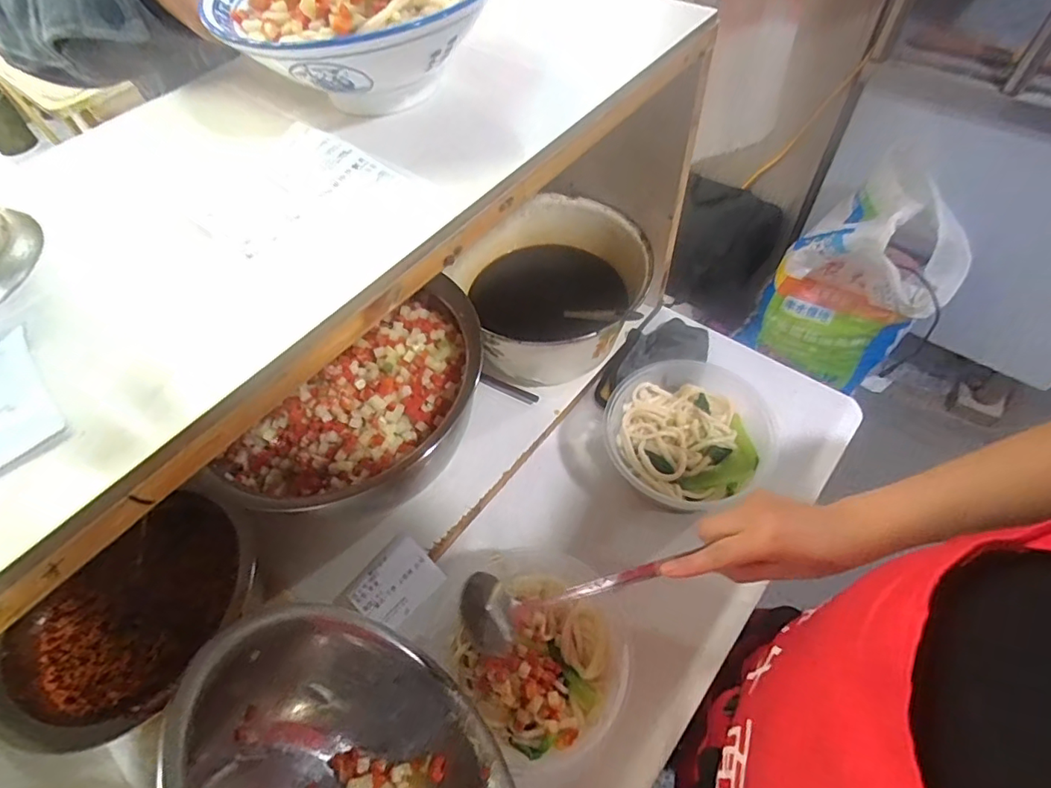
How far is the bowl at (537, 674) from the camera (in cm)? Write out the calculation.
Edges: (527, 548), (527, 785)
Real size ≈ 20.9 cm
Size in the image = 785 - 548 = 237 px
Focal length ≈ 540 px
Depth = focal length * real size / size in the image = 540 * 20.9 / 237 = 47.6 cm
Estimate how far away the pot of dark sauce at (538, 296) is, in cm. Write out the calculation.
Edges: (483, 371), (648, 240)
Real size ≈ 25.2 cm
Size in the image = sqrt((648 - 483)^2 + (371 - 240)^2) = 211 px
Depth = focal length * real size / size in the image = 540 * 25.2 / 211 = 64.5 cm
